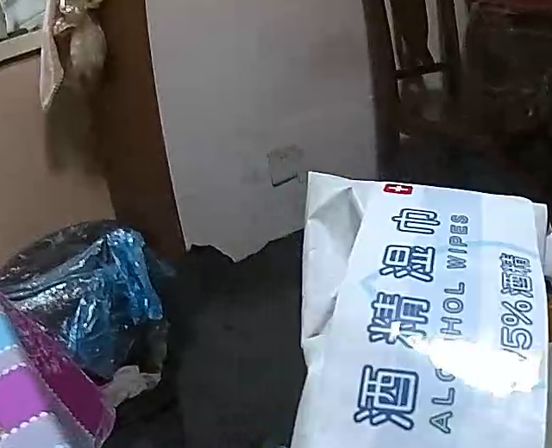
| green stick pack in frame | NO |
| lens-to-surface at x=82, y=243 distance | 1188 millimeters |
| farther one between the surface at x=189, y=401 and the surface at x=218, y=130 | the surface at x=218, y=130 |
| straight-line distance the blue plastic bag at x=94, y=291 to the surface at x=371, y=36 | 1009 millimeters |
